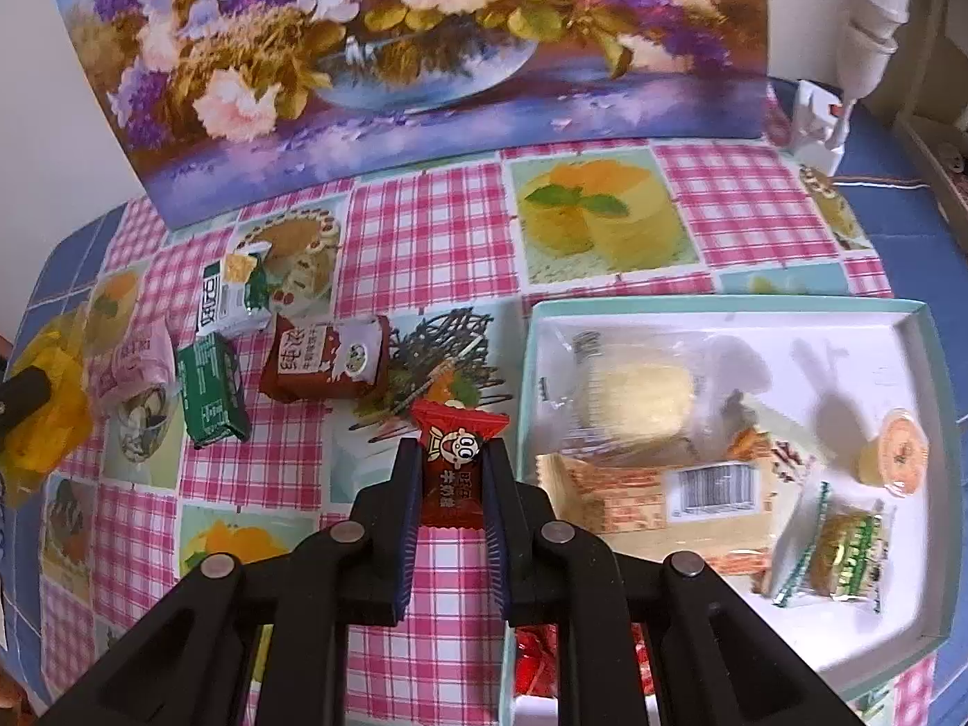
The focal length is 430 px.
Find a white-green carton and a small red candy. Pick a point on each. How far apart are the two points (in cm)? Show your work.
White-green carton: at (231, 293), depth ≈ 28.7 cm
Small red candy: at (454, 463), depth ≈ 12.1 cm
Gap across the image ≈ 17.6 cm
Depth gap = 28.7 − 12.1 = 16.6 cm
Straight-line distance = √(gap across the image² + depth gap²) = √(17.6² + 16.6²) = 24.2 cm
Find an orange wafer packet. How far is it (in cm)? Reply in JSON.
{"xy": [661, 491], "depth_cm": 13.4}
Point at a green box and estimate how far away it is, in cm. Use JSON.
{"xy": [210, 394], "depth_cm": 25.2}
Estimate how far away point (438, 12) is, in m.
0.238
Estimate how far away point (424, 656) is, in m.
0.179
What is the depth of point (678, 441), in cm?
17.2
